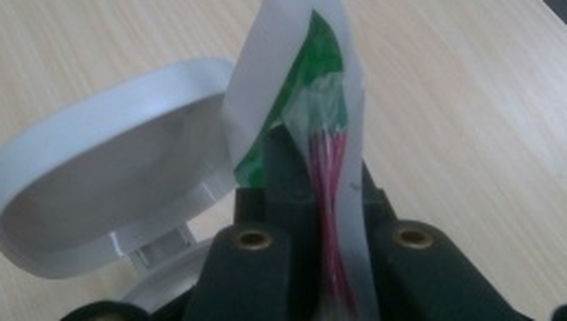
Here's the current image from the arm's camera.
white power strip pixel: not in view
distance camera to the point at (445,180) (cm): 32
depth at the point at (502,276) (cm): 30
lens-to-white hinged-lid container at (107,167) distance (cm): 11
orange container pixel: orange container not found
